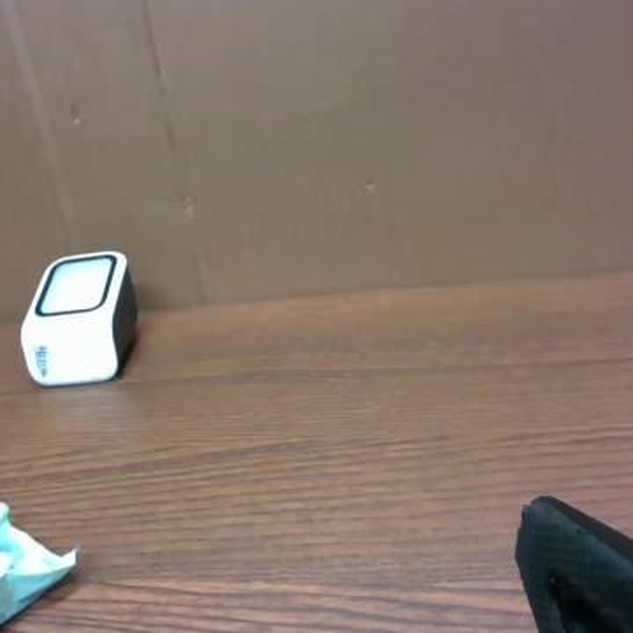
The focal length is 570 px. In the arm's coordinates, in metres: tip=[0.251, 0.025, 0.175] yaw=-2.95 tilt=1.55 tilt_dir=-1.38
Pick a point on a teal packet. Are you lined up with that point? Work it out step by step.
Teal packet: pixel (16, 568)
Where the gripper would land if lowered vertically: below the picture
Gap right in the picture ≈ -0.150 m
Gap up in the picture ≈ 0.142 m
Picture right, in the arm's axes = (cos(yaw), sin(yaw)) = (cos(-2.95), sin(-2.95)) = (-0.982, -0.190)
Picture up, in the arm's axes = (-sin(yaw), cos(yaw)) = (0.190, -0.982)
Move = gap right * picture right + gap up * picture up = -0.150 * (-0.982, -0.190) + 0.142 * (0.190, -0.982) = (0.174, -0.111) m
Target = tip + move = (0.251, 0.025) + (0.174, -0.111) = (0.425, -0.086) m
Length of the move = sqrt(0.174^2 + (-0.111)^2) = 0.206 m
Lined up (within 0.02 m)? 0.206 >= 0.02, so no
